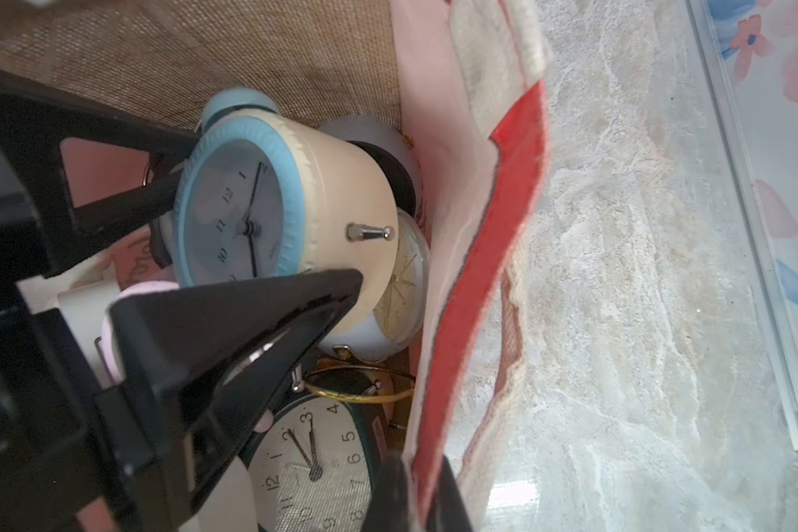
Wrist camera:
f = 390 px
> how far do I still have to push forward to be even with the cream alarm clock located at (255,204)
~9 cm.
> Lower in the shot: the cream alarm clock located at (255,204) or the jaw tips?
The jaw tips.
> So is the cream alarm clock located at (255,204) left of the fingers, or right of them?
Left.
